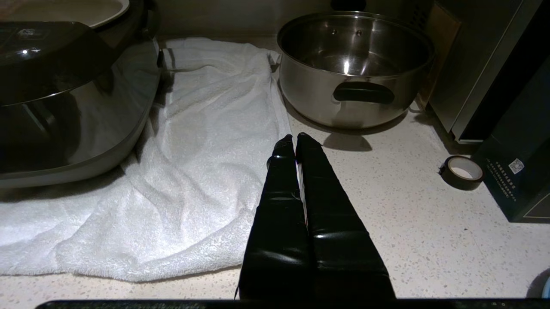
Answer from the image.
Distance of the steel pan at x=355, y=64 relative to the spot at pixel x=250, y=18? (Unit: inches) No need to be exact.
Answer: Roughly 11 inches in a straight line.
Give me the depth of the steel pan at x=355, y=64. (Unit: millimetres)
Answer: 572 millimetres from the camera.
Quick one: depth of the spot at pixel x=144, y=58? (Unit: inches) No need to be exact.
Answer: The camera is 16 inches from the spot at pixel x=144, y=58.
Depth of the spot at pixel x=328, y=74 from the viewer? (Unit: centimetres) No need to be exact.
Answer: Somewhere near 39 centimetres.
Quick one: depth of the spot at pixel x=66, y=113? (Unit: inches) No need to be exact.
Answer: Somewhere near 11 inches.
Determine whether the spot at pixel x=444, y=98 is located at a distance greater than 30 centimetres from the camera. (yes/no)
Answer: Yes
